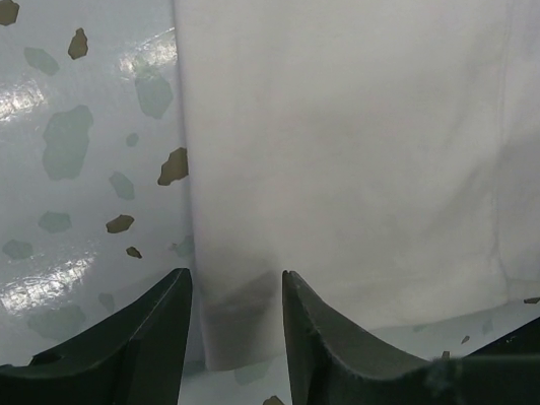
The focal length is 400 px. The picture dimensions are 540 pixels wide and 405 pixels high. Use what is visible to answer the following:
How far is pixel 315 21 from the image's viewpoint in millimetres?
156

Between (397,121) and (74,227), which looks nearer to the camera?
(74,227)

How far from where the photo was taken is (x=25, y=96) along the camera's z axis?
132mm

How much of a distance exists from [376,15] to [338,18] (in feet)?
0.055

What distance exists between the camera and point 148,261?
6.00 inches

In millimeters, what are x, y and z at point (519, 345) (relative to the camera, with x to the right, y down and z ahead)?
(132, 76, 210)

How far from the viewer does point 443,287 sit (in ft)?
0.634

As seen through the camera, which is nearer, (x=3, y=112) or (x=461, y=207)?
(x=3, y=112)

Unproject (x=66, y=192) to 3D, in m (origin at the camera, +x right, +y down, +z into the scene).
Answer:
(-0.074, -0.004, 0.140)

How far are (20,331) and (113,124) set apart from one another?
85 millimetres

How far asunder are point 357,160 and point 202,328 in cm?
9.6

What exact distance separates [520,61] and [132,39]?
170 mm

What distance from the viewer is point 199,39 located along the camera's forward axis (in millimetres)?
145

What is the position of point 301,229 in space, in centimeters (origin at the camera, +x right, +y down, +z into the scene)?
(1.3, 1.2, 16.8)

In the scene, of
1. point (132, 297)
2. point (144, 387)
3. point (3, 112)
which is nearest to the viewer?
point (144, 387)

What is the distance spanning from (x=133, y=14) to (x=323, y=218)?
0.349ft

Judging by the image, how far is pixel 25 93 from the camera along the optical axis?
0.132 meters

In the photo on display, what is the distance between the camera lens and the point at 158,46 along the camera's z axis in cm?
14.2

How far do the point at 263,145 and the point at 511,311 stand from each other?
159mm

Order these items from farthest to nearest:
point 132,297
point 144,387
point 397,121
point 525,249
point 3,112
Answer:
point 525,249, point 397,121, point 132,297, point 3,112, point 144,387

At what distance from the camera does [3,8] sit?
127 millimetres

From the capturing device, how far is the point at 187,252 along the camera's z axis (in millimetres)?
156

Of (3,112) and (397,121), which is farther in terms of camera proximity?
(397,121)
